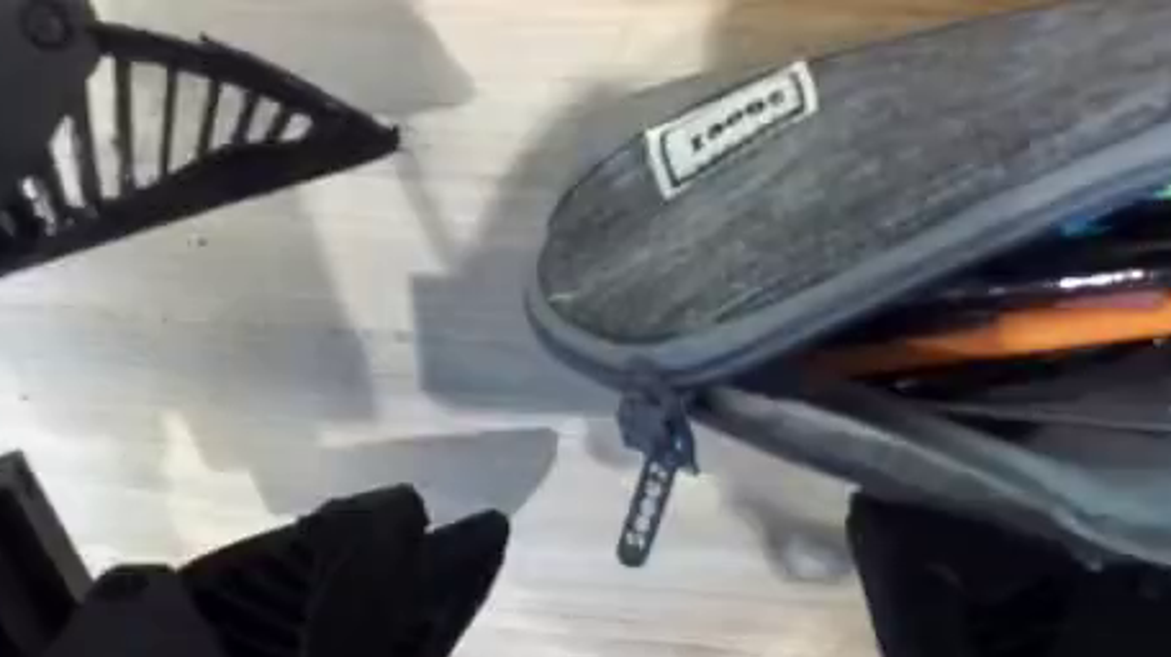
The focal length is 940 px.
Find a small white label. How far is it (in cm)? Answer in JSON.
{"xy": [769, 103], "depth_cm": 19.3}
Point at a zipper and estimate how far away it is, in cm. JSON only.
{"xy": [656, 427], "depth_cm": 18.7}
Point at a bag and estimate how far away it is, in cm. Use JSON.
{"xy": [799, 201], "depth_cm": 16.6}
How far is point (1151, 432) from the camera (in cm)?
21.1
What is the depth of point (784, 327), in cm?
16.0
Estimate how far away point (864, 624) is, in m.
0.31
